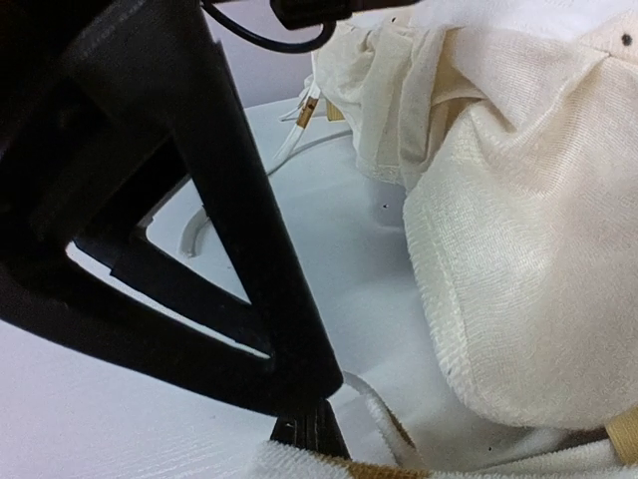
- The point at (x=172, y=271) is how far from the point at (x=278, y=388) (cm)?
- approx. 4.9 centimetres
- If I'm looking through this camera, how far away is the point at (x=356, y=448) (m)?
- approx. 0.115 metres
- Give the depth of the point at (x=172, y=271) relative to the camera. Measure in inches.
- approx. 3.6 inches
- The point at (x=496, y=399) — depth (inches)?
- approx. 2.5 inches
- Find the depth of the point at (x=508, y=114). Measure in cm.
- approx. 8.4 centimetres
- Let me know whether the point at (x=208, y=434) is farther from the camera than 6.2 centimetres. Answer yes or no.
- yes
